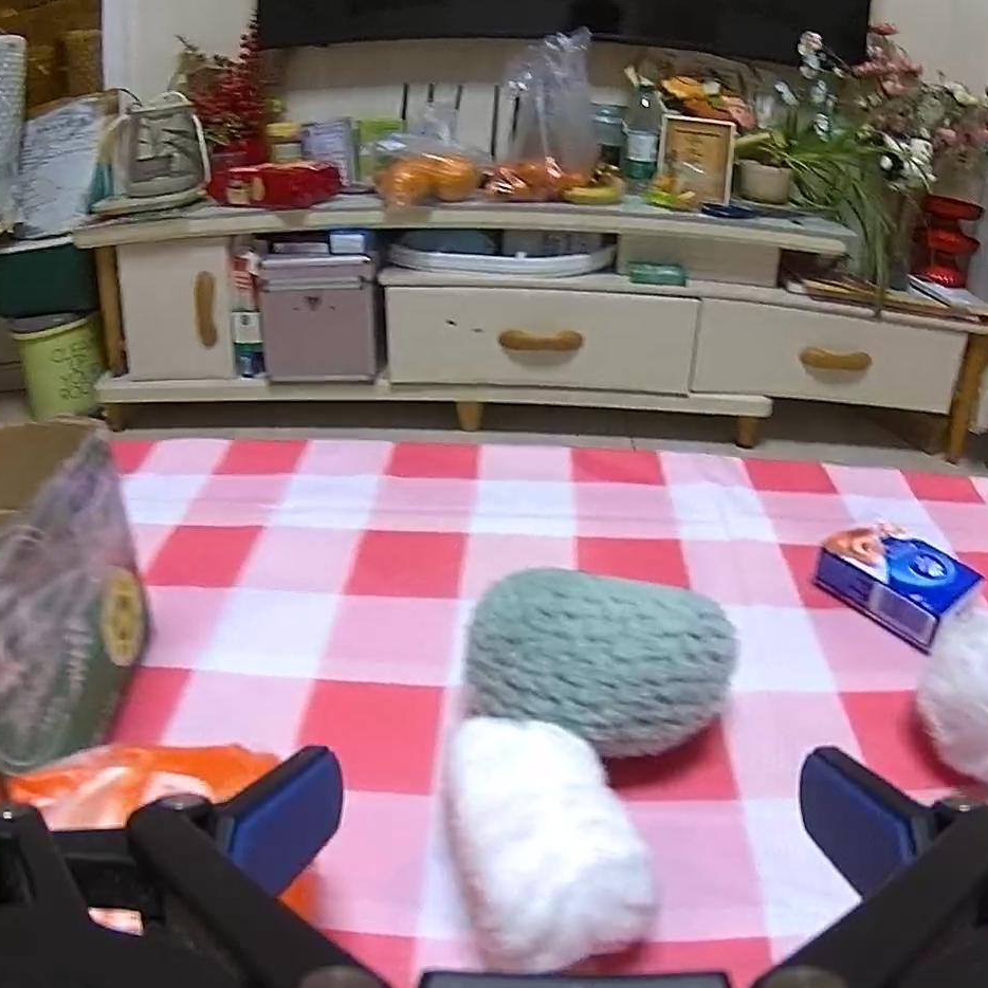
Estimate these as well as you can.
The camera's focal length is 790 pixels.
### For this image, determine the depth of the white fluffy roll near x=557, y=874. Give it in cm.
approx. 18.5 cm

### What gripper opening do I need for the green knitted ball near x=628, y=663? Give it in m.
approx. 0.053 m

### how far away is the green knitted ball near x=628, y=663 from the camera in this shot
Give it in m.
approx. 0.240 m

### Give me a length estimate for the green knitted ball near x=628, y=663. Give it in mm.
approx. 87 mm

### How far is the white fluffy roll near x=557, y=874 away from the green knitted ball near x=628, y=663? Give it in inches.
approx. 2.9 in

